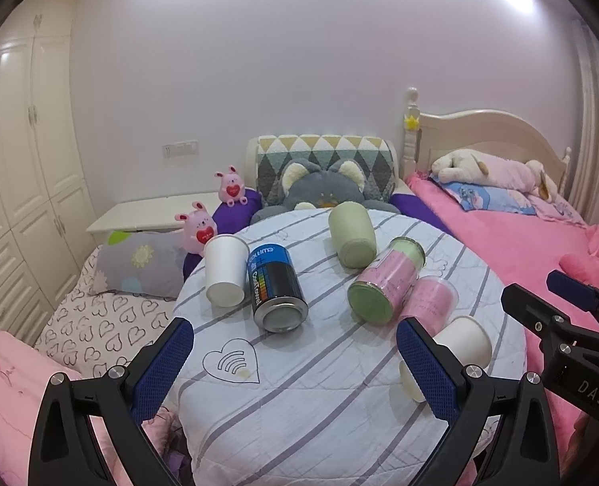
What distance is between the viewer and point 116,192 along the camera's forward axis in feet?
4.56

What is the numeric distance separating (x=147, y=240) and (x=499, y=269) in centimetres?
140.7

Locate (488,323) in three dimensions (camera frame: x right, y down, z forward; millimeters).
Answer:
(278, 115, 265)

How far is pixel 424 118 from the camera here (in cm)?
107.0

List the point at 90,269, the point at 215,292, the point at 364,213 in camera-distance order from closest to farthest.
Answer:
the point at 215,292 < the point at 364,213 < the point at 90,269

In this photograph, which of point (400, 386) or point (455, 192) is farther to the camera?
point (455, 192)

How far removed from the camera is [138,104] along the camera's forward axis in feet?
3.53

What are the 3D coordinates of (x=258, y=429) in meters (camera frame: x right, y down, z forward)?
(-0.038, 0.177, 0.183)

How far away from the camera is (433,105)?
3.508ft

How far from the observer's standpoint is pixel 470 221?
0.83 metres

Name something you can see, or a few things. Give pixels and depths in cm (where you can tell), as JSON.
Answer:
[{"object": "pale green cylinder", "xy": [353, 236], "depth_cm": 37.7}, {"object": "blue-black can", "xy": [277, 287], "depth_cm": 27.6}, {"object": "pink jar", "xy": [433, 297], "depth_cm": 25.6}, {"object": "green-pink jar", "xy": [385, 281], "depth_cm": 27.9}, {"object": "wardrobe", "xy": [19, 166]}]

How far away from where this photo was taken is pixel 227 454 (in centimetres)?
16.4

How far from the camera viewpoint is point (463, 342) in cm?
19.0

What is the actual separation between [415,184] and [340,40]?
2.818 ft

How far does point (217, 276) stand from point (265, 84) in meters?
1.15

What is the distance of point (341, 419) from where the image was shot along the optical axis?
0.627ft

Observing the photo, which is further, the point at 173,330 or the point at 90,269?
the point at 90,269

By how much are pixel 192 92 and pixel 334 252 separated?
124.1cm
